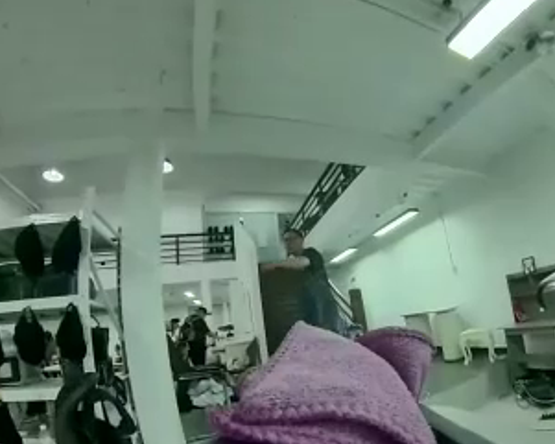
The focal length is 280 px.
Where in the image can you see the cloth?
[345, 435]

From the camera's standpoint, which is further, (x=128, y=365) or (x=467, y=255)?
(x=467, y=255)

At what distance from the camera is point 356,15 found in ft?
5.103

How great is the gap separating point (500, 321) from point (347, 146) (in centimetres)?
280.8

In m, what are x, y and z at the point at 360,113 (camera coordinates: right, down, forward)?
(0.698, -1.011, 2.436)

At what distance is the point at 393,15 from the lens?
1.504 m

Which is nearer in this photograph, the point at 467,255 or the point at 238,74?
the point at 238,74

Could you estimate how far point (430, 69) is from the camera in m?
1.859

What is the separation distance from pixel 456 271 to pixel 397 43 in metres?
3.119

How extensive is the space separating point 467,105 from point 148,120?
8.679 feet

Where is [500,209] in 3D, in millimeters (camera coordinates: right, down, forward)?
(2673, -254, 2704)

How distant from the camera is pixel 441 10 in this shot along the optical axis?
1.375 metres

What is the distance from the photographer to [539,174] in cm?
220.2

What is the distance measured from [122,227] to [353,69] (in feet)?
6.436

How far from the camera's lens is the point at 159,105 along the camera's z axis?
2328mm

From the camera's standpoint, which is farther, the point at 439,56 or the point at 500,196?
the point at 500,196

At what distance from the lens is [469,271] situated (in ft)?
10.233

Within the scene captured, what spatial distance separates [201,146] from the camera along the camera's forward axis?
2433 mm
